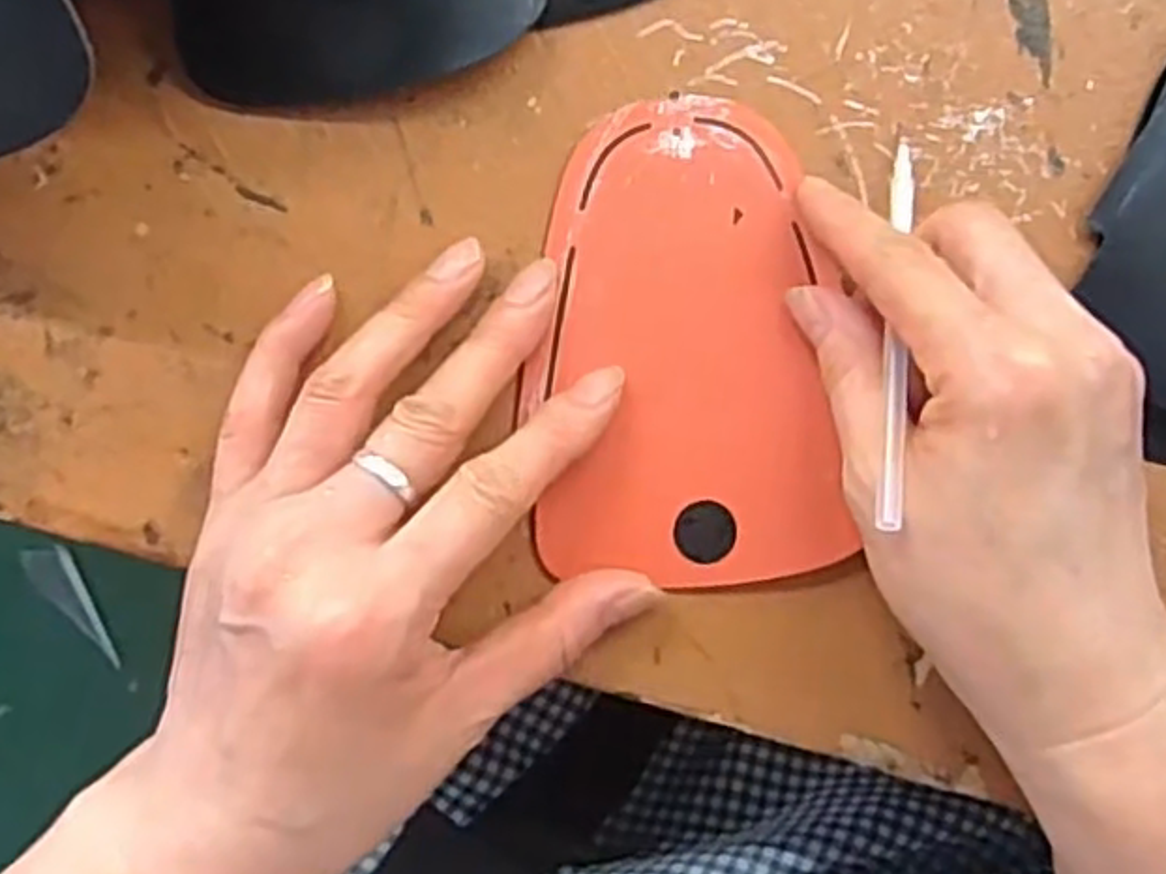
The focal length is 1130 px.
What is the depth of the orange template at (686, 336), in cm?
31.5
